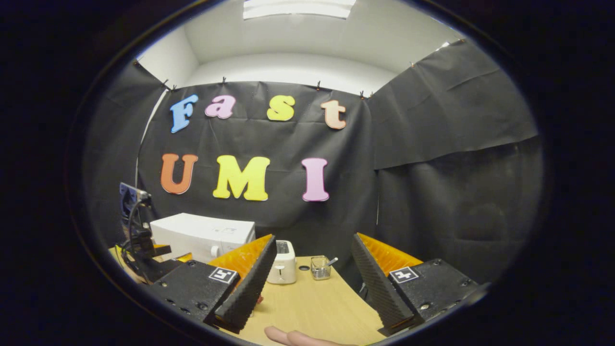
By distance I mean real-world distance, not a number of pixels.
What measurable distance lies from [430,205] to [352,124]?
839 mm

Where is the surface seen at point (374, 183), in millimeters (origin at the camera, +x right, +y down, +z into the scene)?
(466, 61, 1036)

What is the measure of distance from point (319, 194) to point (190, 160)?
909 mm

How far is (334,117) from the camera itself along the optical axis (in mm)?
1096

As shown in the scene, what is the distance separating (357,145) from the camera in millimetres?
1088

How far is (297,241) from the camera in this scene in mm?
910

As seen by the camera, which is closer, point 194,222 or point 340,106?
point 194,222

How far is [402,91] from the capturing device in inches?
29.45

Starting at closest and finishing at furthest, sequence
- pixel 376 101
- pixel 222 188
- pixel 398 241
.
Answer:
pixel 398 241
pixel 222 188
pixel 376 101

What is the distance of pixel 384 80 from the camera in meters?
1.53

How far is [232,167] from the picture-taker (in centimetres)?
90.9

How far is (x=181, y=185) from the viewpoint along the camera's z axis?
760 mm

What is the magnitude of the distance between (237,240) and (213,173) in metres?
0.62

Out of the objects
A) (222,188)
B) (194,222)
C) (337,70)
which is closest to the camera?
(194,222)

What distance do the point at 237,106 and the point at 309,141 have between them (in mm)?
642

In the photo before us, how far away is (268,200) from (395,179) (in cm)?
80.1

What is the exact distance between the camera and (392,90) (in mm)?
853

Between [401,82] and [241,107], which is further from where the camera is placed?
[241,107]

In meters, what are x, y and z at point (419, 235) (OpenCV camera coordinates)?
(0.573, 0.352, 0.600)

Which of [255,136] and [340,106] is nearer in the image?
[255,136]

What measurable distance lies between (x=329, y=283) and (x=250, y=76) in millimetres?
1768

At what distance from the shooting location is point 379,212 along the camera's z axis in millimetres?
957

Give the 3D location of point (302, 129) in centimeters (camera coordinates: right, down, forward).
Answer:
(-4.6, -37.9, 104.5)
